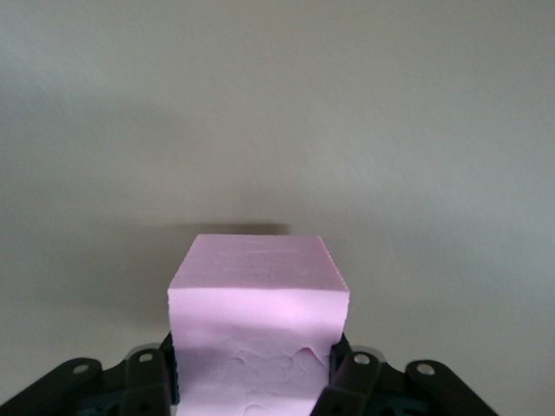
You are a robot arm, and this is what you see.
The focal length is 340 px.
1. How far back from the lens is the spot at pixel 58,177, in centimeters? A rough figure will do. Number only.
17
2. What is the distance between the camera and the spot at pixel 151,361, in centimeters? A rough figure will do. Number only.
11
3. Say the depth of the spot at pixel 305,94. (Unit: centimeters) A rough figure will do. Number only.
18
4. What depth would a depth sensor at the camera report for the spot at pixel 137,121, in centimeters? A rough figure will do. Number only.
17
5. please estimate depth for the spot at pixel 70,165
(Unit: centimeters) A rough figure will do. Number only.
17
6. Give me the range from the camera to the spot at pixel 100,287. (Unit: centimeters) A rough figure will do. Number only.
19
